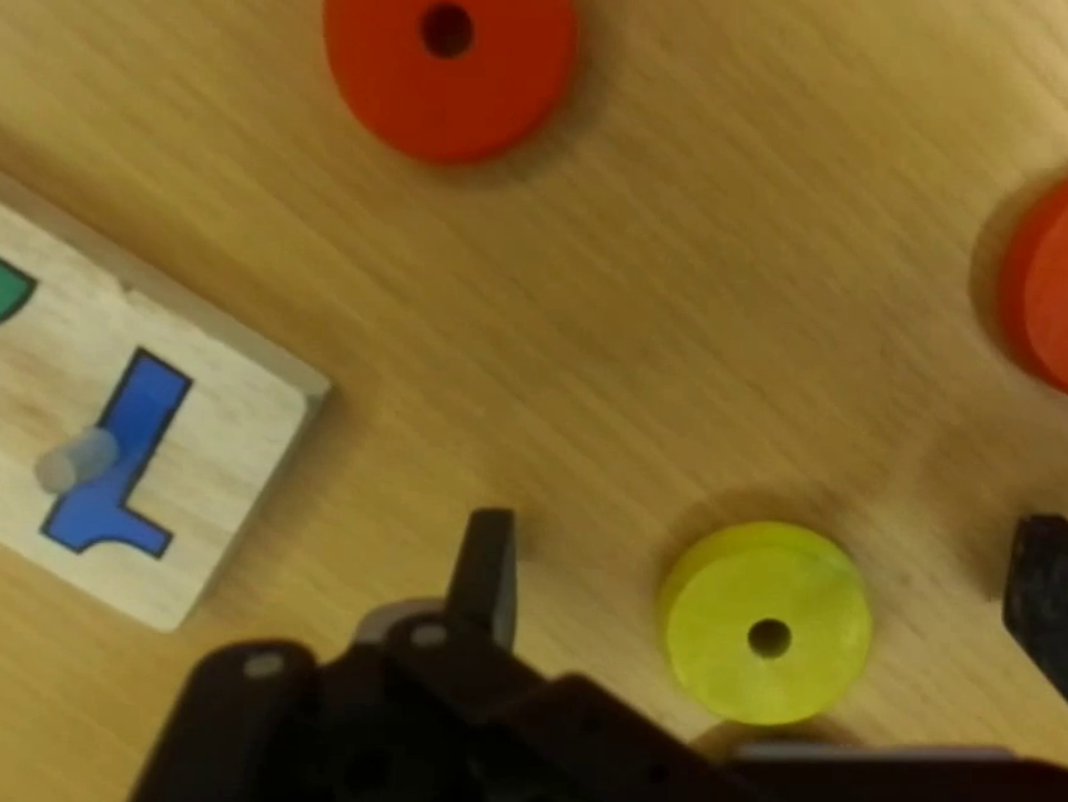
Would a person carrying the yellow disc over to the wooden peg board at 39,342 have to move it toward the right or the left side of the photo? left
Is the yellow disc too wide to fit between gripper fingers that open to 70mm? no
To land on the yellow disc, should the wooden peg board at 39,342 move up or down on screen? down
